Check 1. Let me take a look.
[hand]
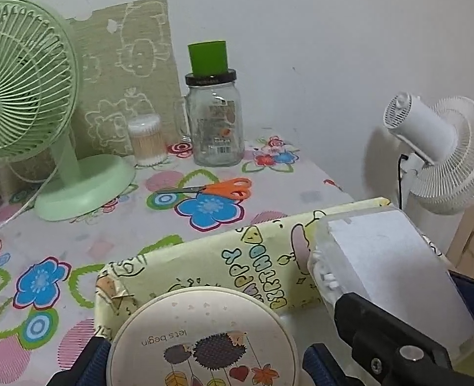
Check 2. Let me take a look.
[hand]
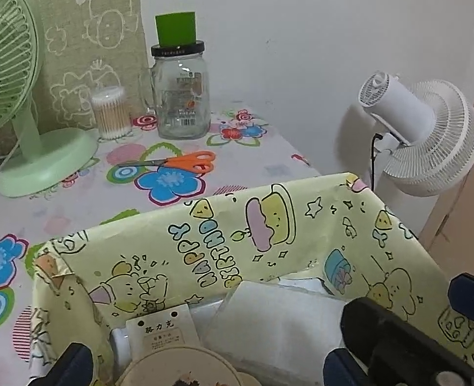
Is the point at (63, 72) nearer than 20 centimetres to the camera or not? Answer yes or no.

No.

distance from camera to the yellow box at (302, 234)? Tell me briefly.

It's roughly 19.4 centimetres from the lens.

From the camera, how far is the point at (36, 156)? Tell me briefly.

It's 37.5 centimetres away.

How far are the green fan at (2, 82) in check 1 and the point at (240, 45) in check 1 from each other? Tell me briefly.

~40.5 centimetres

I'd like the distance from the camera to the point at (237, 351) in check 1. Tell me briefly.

Roughly 10.1 centimetres from the viewpoint.

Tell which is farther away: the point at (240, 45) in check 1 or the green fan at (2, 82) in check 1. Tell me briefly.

Farther: the point at (240, 45) in check 1

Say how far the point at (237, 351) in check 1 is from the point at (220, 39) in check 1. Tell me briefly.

It comes to 52.7 centimetres.

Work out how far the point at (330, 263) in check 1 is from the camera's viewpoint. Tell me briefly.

The point at (330, 263) in check 1 sits about 12.1 centimetres away.

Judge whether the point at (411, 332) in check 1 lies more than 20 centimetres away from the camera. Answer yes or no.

No.

